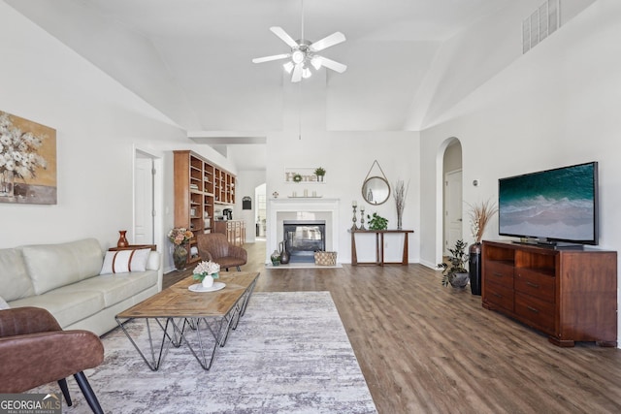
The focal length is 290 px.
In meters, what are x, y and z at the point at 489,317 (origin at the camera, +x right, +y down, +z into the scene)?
(1.91, 1.18, 3.09)

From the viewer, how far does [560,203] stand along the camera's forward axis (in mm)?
2646

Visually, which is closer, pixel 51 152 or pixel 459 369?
pixel 459 369

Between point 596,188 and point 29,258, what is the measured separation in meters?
4.78

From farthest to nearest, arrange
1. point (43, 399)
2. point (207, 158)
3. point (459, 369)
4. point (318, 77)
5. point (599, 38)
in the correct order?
1. point (207, 158)
2. point (318, 77)
3. point (599, 38)
4. point (459, 369)
5. point (43, 399)

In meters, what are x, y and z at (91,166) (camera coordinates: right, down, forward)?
(-2.65, -0.49, 3.51)

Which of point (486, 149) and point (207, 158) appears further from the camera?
point (207, 158)

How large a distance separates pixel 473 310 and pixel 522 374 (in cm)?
135

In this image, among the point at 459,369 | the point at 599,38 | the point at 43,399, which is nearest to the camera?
the point at 43,399

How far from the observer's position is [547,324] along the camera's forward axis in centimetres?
252

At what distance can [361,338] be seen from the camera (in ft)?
8.43

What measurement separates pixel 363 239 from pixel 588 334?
13.0 ft

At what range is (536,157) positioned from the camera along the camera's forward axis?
10.8 feet

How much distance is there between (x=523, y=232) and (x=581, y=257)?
0.69 m

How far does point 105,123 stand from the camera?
373 cm

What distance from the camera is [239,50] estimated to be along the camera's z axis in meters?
5.23

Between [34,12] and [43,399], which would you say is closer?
[43,399]

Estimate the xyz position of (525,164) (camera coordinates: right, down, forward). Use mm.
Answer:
(2558, -508, 3451)

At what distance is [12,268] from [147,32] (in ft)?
13.1

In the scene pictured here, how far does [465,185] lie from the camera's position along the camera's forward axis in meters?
4.64

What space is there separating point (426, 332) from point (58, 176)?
4.03 m

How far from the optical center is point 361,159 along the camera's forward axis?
20.5ft

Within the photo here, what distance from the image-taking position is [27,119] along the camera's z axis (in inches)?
106
